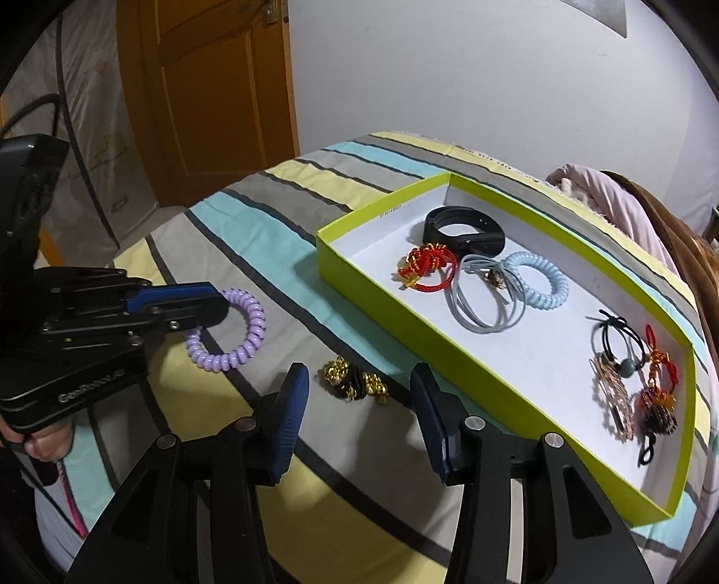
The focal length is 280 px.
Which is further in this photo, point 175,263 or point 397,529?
point 175,263

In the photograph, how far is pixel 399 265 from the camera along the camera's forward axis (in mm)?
179

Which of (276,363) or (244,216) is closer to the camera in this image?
(276,363)

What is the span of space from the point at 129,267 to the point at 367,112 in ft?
3.827

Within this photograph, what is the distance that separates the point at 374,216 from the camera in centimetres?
18.0

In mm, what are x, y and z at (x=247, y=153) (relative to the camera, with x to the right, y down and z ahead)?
(-431, -583, 915)

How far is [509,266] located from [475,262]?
0.083ft

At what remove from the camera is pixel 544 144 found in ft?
2.830

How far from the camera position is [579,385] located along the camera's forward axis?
117mm

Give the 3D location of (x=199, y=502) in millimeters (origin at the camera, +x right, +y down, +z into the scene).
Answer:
(-72, 92, 86)

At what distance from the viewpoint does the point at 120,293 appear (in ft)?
0.385

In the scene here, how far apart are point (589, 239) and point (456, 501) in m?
0.285

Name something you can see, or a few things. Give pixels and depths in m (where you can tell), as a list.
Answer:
- blue coil tie (537,281)
- orange door (202,90): 0.719 m
- red knot bracelet (425,267)
- lime-green tray (382,292): 0.126 m
- black band (463,232)
- purple coil hair tie (245,335)

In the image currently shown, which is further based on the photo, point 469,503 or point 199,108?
point 199,108

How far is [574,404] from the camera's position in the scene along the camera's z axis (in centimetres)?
11.0

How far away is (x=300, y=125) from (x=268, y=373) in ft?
4.412

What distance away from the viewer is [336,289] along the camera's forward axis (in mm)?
164

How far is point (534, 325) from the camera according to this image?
5.75 inches
